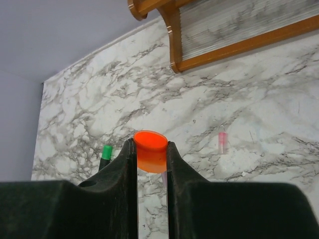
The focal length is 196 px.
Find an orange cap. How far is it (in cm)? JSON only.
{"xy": [151, 150], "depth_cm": 13.3}
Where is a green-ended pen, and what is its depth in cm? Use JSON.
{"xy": [106, 153], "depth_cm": 49.6}
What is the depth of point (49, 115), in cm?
72.3
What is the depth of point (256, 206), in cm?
3.1
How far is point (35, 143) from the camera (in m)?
0.776
